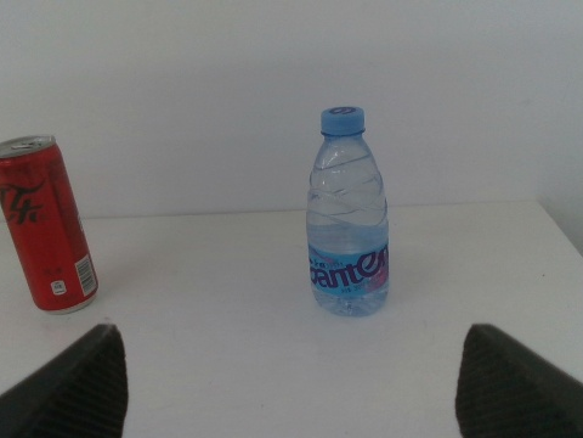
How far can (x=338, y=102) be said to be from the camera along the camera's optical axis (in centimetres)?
59.5

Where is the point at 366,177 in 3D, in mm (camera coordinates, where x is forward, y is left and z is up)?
(403, -54, 31)

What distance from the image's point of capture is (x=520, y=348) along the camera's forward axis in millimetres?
105

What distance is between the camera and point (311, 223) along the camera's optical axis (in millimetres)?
419

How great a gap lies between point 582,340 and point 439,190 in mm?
260

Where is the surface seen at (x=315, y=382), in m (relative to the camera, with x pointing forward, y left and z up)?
(0.378, -0.016, -0.112)

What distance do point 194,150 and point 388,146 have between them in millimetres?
220

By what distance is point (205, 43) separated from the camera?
1.899ft

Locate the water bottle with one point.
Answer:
(346, 219)

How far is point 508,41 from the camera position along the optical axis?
0.55 meters

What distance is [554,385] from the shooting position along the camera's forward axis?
91 millimetres

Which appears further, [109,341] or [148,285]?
[148,285]

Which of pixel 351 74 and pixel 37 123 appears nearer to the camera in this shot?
pixel 351 74

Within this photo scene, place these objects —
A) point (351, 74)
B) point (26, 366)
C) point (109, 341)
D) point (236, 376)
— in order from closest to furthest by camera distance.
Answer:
point (109, 341) → point (236, 376) → point (26, 366) → point (351, 74)

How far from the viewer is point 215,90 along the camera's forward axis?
60.1 centimetres

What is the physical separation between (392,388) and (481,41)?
14.22 inches

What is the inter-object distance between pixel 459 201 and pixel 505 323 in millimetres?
233

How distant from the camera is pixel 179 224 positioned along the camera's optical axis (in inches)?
25.28
